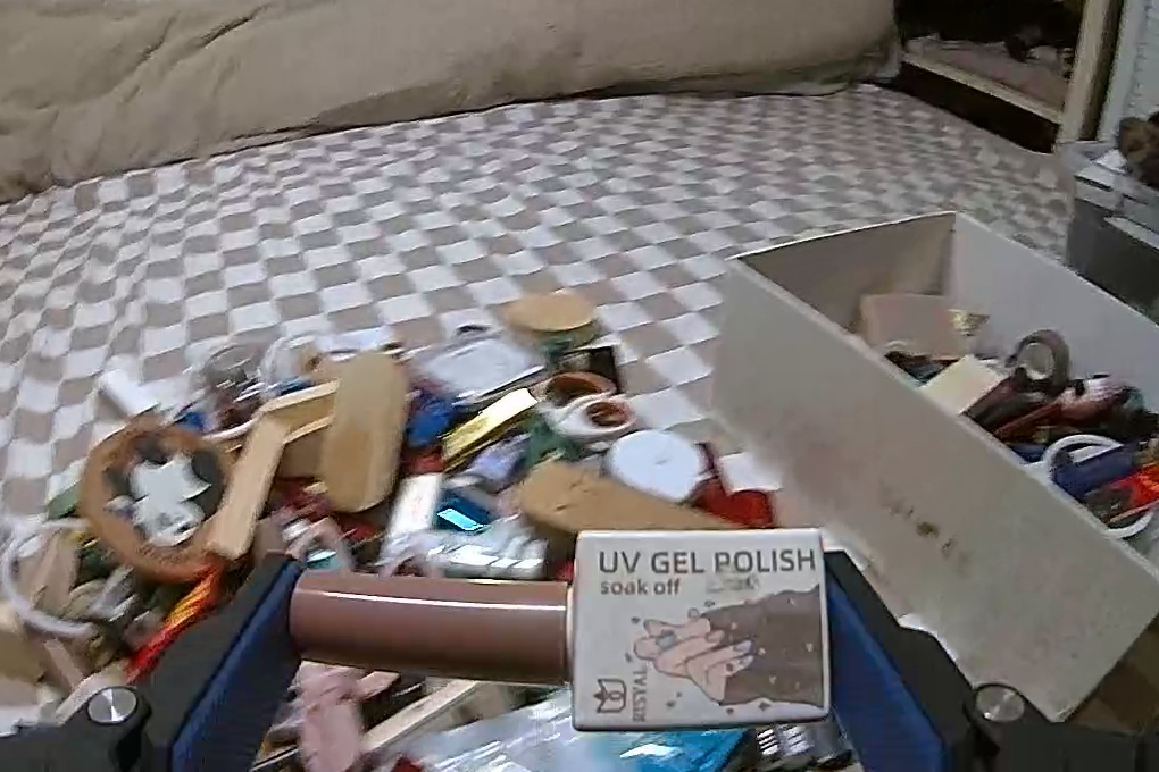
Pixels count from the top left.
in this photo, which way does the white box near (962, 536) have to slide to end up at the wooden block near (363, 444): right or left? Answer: left
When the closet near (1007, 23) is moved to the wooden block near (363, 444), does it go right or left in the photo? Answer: left
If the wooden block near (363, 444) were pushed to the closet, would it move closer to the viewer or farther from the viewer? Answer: farther
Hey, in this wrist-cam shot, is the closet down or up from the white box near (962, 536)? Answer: up
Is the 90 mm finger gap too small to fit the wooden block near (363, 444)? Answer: no
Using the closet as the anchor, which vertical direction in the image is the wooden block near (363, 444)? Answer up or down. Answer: down
